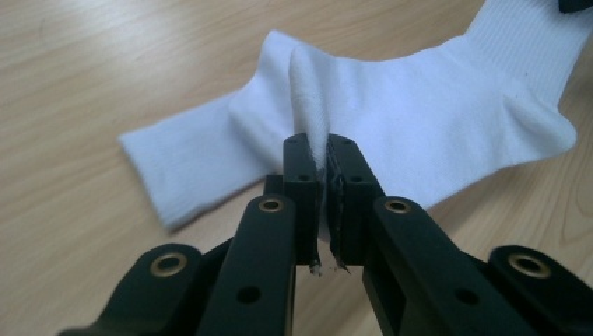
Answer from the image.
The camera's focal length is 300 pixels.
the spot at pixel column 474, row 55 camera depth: 18.9 cm
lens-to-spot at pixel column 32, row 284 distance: 14.8 cm
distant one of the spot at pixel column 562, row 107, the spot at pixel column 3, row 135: the spot at pixel column 562, row 107
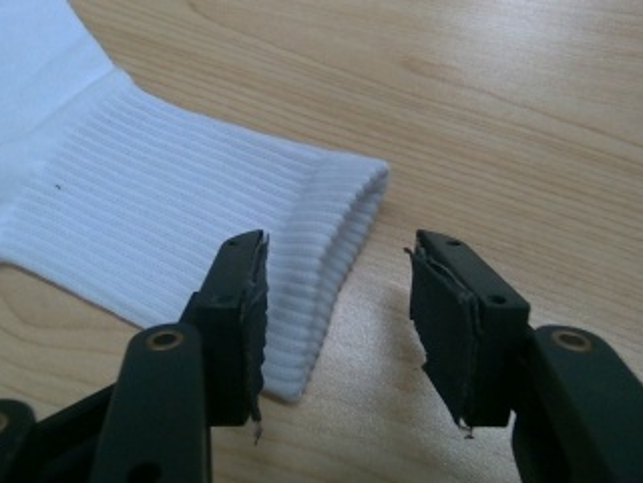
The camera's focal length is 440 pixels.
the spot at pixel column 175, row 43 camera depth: 16.7 cm
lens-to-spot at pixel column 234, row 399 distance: 7.2 cm
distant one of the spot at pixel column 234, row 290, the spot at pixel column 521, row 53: the spot at pixel column 521, row 53
